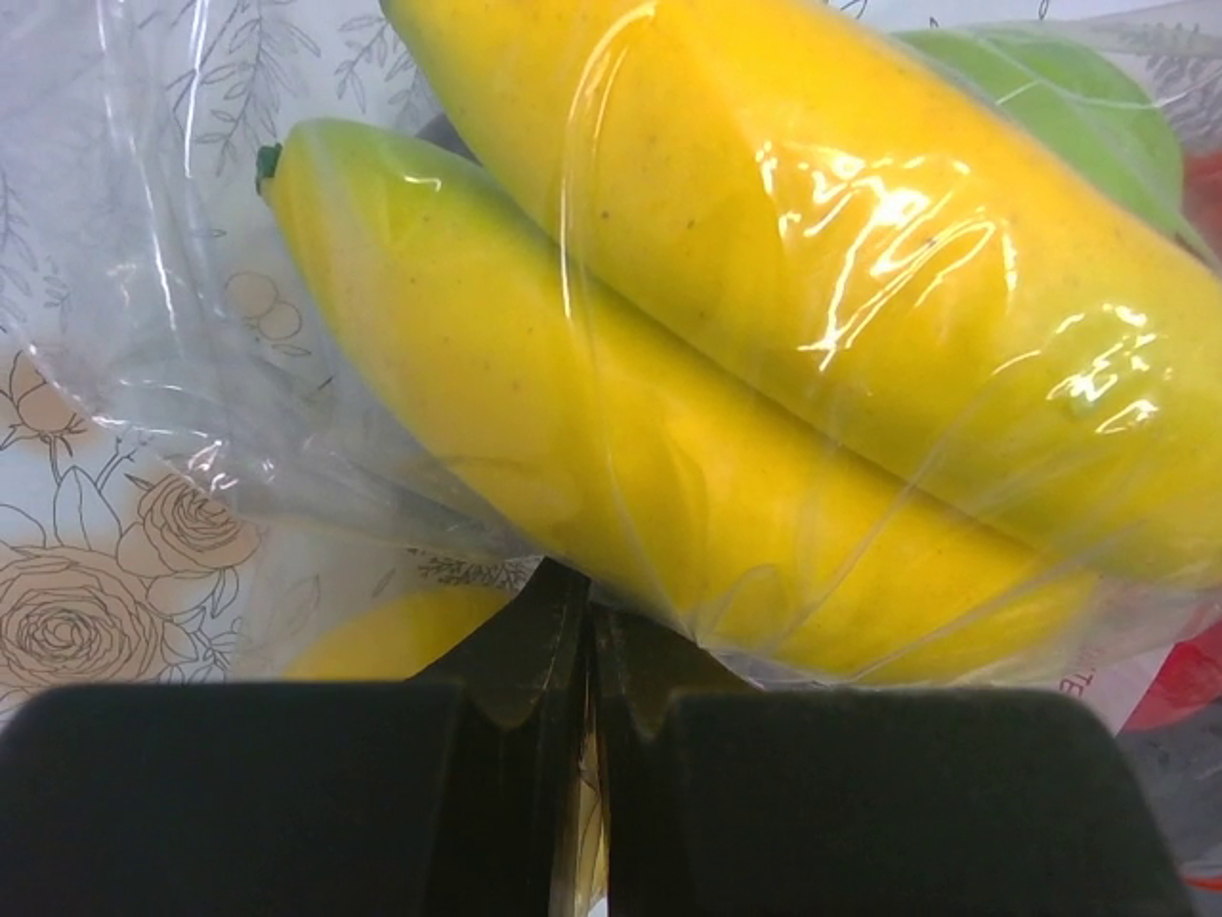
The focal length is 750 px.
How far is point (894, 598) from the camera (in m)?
0.097
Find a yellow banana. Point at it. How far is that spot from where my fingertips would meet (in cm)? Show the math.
Where the fingertips would meet: at (589, 556), depth ≈ 14.9 cm
Yellow banana: at (774, 180), depth ≈ 7.8 cm
Ahead = object depth - fingertip depth = 7.8 - 14.9 = -7.1 cm
Right of the fingertips ≈ 2.0 cm
Down from the fingertips ≈ -4.8 cm
Distance = √(ahead² + right² + down²) = √((-7.1)² + 2.0² + (-4.8)²) = 8.8 cm
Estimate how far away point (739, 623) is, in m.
0.099
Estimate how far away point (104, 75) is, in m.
0.137
